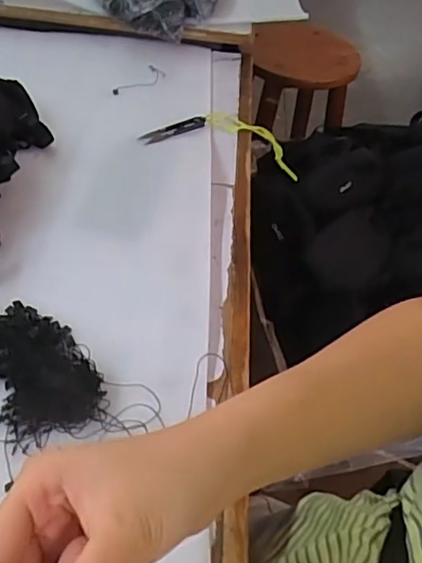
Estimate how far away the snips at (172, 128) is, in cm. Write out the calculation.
Endpoints: (139, 141), (206, 120)
True span ≈ 8.8 cm
Span in the image = √((206 − 139)² + (141 − 120)²) = 70 px
Focal length ≈ 570 px
Depth = focal length × true span / span in the image = 570 × 8.8 / 70 = 71.7 cm
